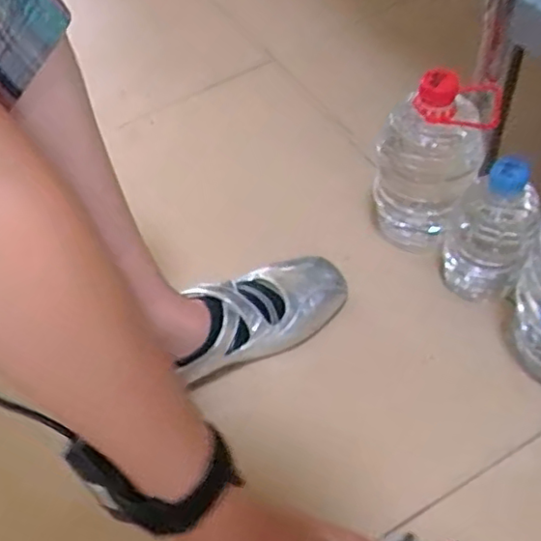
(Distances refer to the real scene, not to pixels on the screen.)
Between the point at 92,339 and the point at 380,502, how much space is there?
0.330m

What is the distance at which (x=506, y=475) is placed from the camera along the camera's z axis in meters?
0.520

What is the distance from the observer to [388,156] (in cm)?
67.0

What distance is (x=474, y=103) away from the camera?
604 mm

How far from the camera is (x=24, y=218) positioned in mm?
248

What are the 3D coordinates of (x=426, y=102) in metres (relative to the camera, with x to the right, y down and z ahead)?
(0.149, -0.161, 0.586)

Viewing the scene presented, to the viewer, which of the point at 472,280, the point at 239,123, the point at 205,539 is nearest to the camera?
the point at 205,539

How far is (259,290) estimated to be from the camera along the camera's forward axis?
23.31 inches

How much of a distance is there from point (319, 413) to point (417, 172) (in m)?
0.280

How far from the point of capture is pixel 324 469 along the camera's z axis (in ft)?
1.763

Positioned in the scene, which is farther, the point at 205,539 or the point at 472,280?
the point at 472,280

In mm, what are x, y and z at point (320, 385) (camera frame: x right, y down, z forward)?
(48, 111, 592)

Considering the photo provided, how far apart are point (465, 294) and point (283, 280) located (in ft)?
0.647

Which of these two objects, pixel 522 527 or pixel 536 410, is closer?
pixel 522 527

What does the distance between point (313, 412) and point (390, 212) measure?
23.9 centimetres

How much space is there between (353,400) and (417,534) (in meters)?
0.130

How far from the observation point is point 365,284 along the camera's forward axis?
2.217ft

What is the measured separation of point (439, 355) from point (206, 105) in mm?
507

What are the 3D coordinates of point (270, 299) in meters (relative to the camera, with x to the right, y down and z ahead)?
(0.000, 0.028, 0.585)

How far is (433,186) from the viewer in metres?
0.611

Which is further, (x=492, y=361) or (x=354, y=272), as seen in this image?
(x=354, y=272)

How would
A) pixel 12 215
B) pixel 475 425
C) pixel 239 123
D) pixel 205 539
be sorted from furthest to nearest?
1. pixel 239 123
2. pixel 475 425
3. pixel 205 539
4. pixel 12 215

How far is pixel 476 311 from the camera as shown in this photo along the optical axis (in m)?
0.622
